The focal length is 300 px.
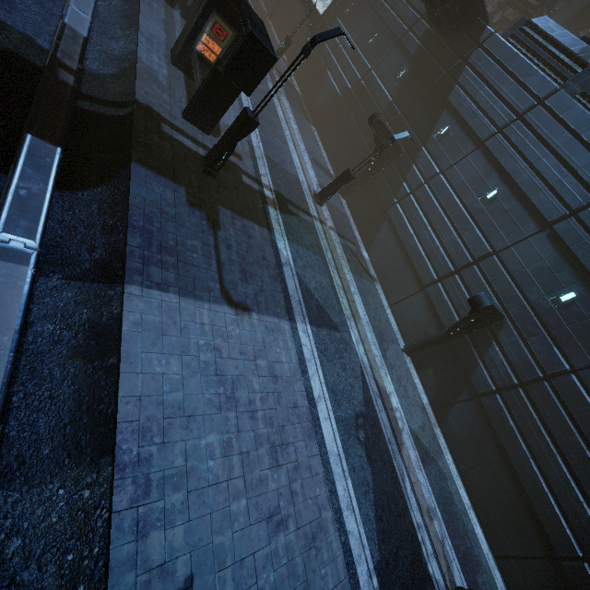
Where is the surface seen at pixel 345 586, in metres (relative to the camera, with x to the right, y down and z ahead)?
(1.12, 6.48, 6.55)

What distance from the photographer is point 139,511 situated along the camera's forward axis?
14.9 ft

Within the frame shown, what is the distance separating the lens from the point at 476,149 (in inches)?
653

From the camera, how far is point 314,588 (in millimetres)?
6008

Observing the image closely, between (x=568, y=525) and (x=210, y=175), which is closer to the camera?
(x=210, y=175)

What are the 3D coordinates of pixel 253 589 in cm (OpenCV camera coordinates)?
(-72, 518, 518)

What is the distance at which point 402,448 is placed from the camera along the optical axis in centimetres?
1109

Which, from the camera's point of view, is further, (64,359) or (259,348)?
(259,348)

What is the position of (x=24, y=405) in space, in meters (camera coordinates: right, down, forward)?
(-4.49, 1.83, 4.89)

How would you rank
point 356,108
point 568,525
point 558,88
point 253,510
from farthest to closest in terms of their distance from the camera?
point 356,108
point 558,88
point 568,525
point 253,510

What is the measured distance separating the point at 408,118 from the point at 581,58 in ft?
27.4

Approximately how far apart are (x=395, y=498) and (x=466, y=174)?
1633 cm

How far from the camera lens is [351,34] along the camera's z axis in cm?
2559

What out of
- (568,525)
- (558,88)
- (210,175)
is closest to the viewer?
(210,175)

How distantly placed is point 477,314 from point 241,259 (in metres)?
9.61

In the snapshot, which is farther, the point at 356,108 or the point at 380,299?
the point at 356,108

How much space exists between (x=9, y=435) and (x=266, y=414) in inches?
183

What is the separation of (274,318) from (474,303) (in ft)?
26.2

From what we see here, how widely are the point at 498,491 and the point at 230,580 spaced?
13.1m

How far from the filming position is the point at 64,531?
4297 millimetres

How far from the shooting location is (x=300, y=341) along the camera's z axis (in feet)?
31.5

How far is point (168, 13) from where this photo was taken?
14297 mm

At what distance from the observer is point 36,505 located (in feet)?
14.3
